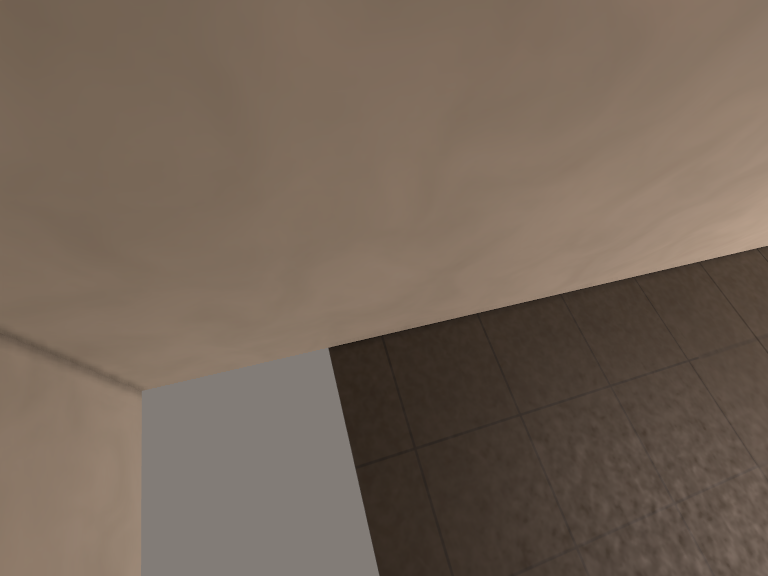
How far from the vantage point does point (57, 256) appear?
30.39 inches

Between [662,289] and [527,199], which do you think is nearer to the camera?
[527,199]

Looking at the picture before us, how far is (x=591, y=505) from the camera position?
1713 mm

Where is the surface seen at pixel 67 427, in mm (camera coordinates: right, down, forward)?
(-1027, 453, 1141)

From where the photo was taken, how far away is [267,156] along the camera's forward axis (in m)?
0.69

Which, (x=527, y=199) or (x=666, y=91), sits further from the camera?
(x=527, y=199)

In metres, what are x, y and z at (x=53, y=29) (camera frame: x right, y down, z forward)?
(-0.411, -0.321, 0.437)

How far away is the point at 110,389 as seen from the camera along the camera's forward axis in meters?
1.42

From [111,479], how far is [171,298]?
831 mm

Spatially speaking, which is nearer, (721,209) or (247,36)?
(247,36)

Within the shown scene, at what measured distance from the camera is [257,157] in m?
0.69

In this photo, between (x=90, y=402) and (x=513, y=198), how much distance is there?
64.41 inches

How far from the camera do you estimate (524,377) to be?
1965 millimetres

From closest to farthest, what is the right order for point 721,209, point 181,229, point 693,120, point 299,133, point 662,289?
point 299,133
point 181,229
point 693,120
point 721,209
point 662,289

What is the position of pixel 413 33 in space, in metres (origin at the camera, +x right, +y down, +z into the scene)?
(0.047, -0.408, 0.564)

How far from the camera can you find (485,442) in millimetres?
1780

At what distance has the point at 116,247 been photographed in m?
0.80

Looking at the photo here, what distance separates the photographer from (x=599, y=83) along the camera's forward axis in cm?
76.8

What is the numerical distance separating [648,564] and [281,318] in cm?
201.7

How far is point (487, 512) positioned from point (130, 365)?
1675 millimetres

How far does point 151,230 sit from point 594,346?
2.28 m

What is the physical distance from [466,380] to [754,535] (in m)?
1.58

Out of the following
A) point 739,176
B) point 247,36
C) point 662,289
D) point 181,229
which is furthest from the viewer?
point 662,289
